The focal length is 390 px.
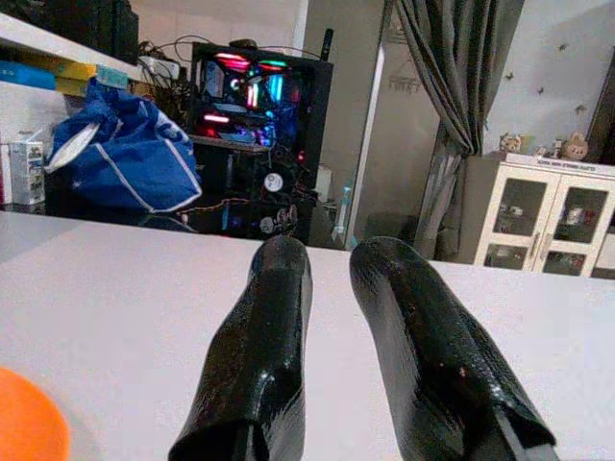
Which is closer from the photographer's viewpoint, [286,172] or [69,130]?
[69,130]

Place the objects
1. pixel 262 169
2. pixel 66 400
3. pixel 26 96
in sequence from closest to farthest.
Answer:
pixel 66 400 → pixel 26 96 → pixel 262 169

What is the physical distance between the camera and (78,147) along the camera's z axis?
721 mm

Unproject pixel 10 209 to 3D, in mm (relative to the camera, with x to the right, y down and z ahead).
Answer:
(-533, -27, 690)

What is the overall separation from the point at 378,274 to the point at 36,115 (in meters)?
0.883

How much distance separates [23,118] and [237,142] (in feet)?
1.495

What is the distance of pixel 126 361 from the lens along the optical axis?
30.2cm

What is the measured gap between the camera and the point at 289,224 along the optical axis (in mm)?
871

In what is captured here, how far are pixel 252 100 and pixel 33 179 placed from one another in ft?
2.204

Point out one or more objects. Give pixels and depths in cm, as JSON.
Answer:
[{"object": "lit computer case", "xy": [255, 96], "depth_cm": 120.9}]

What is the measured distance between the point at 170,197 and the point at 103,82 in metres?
0.312

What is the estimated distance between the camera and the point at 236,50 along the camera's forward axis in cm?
109.5

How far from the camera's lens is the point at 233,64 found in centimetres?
118.0

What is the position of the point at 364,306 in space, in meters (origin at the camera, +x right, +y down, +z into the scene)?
(0.014, 0.021, 0.099)

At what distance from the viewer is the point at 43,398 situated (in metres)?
0.242

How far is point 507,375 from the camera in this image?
6.3 centimetres

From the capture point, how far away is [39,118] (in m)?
0.759

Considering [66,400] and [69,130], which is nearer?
[66,400]
